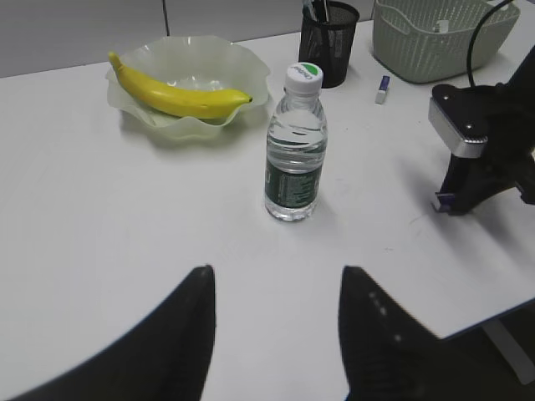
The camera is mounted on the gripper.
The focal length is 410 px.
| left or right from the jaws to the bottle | right |
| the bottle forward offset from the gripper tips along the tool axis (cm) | 25.9 |
